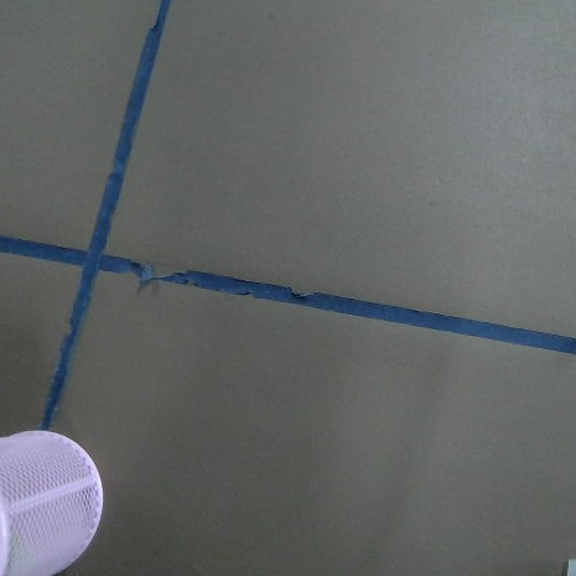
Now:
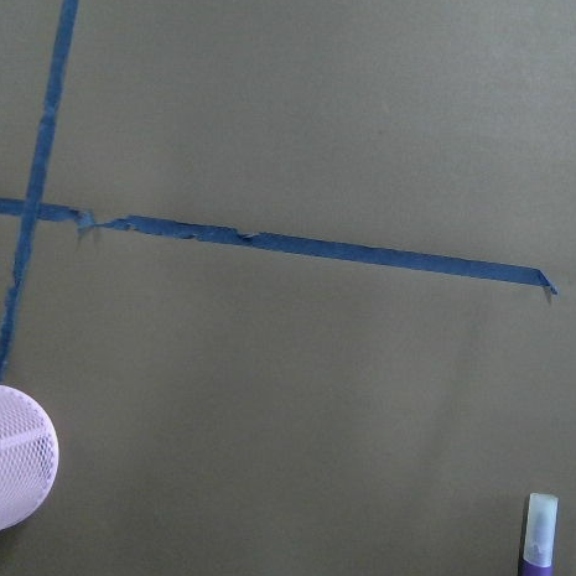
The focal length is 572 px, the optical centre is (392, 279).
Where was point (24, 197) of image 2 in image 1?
[87, 248]
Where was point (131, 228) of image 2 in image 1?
[190, 283]
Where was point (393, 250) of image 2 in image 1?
[440, 315]
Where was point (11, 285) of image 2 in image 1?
[68, 332]
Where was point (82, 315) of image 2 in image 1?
[136, 365]
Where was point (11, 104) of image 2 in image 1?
[81, 160]
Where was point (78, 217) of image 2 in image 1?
[140, 269]
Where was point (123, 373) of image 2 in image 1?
[172, 424]
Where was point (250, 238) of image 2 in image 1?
[304, 297]
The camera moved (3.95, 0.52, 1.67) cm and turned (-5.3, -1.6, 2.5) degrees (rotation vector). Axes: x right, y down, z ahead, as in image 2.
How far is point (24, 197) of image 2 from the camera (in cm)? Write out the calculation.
In image 1: (87, 248)
Lens distortion: small
Corrected for the turn = (87, 248) rotated by (5.3, 1.6, -2.5) degrees = (103, 208)
Parallax in x = 103 - 24 = 79 px
Pixels from centre = 103 - 392 = -289 px
Depth = (focal length × move right - pixels from centre × move ahead) / parallax = (572 × 3.95 - (-289) × 1.67) / 79 = (2259.4 - (-482.63)) / 79 = 2742.03 / 79 = 34.7 cm
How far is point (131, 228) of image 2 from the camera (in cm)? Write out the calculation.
In image 1: (190, 283)
Lens distortion: small
Corrected for the turn = (190, 283) rotated by (5.3, 1.6, -2.5) degrees = (206, 239)
Parallax in x = 206 - 131 = 75 px
Pixels from centre = 206 - 392 = -186 px
Depth = (focal length × move right - pixels from centre × move ahead) / parallax = (572 × 3.95 - (-186) × 1.67) / 75 = (2259.4 - (-310.62)) / 75 = 2570.02 / 75 = 34.3 cm
